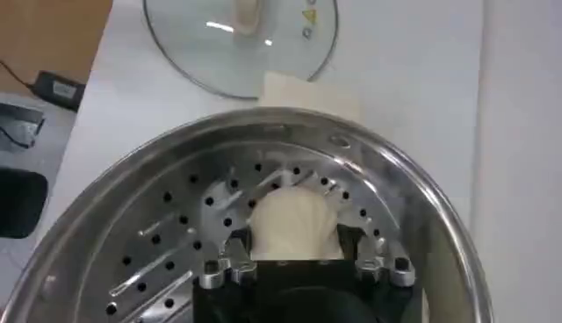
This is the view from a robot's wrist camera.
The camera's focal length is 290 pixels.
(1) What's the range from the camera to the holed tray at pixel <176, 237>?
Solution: ~0.227m.
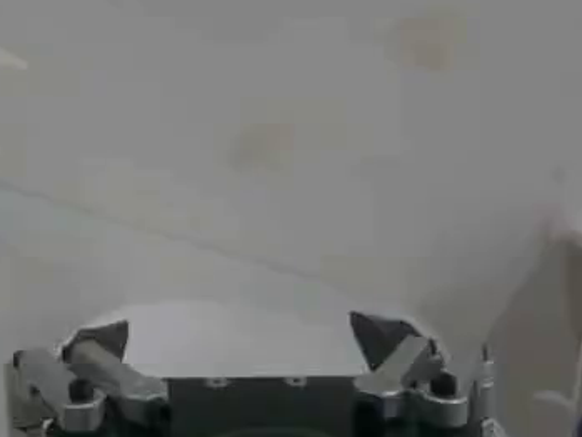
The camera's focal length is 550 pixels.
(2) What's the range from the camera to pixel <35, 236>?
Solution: ~0.544m.
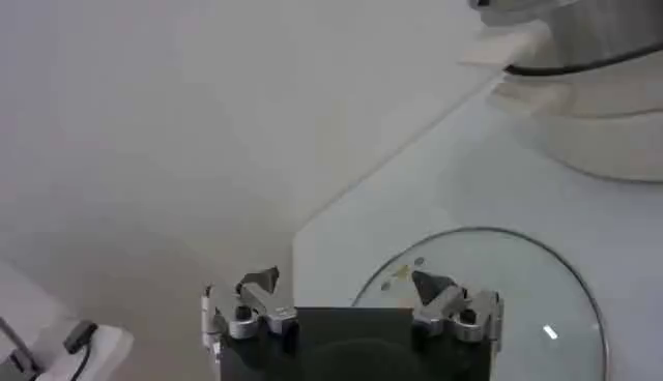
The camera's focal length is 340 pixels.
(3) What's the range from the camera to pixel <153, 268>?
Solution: ~0.799m.
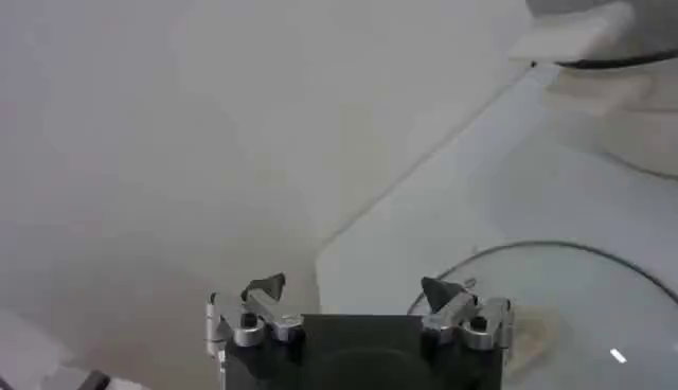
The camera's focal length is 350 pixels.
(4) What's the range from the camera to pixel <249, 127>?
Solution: ~0.617m.
